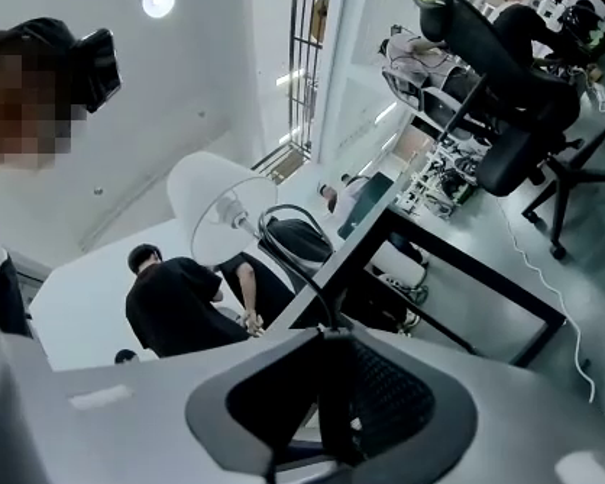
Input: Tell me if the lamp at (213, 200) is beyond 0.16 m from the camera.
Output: Yes.
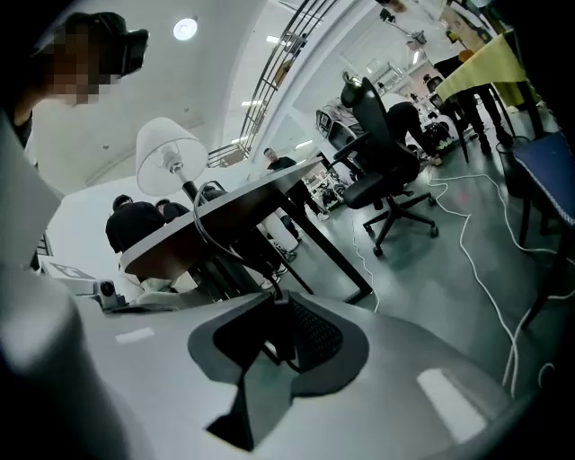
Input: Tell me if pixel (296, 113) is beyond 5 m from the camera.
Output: No.
